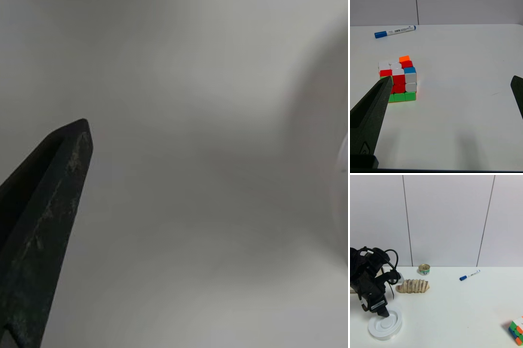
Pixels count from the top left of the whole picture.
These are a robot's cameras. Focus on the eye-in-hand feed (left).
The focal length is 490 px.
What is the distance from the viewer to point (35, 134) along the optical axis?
192mm

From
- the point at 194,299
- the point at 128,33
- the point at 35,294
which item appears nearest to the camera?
the point at 35,294

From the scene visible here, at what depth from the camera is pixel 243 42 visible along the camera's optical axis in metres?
0.148

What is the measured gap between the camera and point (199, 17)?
0.149 metres

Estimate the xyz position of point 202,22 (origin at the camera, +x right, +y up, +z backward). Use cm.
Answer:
(0.9, 4.7, -14.9)

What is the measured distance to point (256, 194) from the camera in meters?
0.174

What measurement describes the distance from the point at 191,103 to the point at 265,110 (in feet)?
0.083

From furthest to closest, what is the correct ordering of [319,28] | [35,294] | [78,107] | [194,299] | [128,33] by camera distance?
[194,299] > [78,107] > [128,33] > [319,28] > [35,294]

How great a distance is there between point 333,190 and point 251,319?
102 millimetres

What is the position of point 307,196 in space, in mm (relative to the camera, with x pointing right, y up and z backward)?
(47, -8, -168)

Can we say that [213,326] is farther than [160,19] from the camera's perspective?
Yes

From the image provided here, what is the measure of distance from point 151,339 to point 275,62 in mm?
146

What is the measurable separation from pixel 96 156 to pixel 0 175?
0.154 feet

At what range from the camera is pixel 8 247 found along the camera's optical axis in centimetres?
8.5

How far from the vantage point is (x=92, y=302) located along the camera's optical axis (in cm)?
23.3

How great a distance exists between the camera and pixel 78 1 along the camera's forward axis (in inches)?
6.27

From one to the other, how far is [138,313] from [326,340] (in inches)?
3.27

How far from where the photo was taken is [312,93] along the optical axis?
14.9 centimetres

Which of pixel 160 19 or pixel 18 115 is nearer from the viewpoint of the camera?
pixel 160 19

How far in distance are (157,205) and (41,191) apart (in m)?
0.095

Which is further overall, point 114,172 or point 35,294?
point 114,172

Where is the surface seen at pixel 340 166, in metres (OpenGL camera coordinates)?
(0.042, 0.002, -0.118)

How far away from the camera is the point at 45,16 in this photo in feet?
0.543
